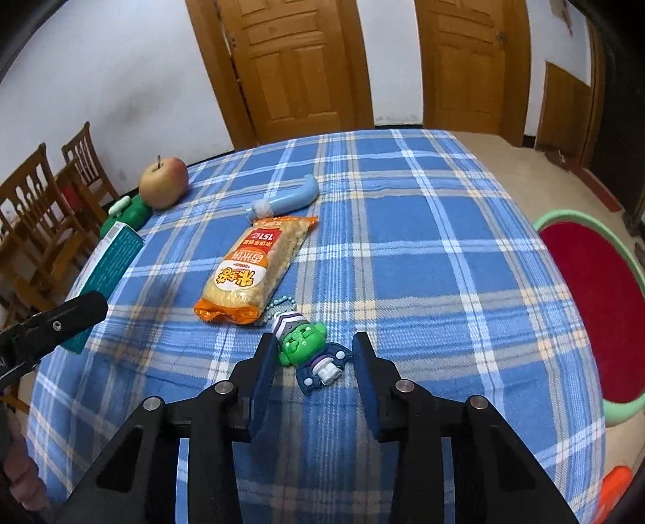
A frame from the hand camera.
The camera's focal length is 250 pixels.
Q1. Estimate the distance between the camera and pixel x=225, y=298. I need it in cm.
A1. 13.5cm

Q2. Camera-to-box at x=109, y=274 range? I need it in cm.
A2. 10.7cm

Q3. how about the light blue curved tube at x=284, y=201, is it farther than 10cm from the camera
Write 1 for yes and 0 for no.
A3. 1

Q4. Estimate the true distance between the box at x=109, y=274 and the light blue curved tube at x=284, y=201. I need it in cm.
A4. 14.4cm

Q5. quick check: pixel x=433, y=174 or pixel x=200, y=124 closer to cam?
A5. Pixel x=433, y=174

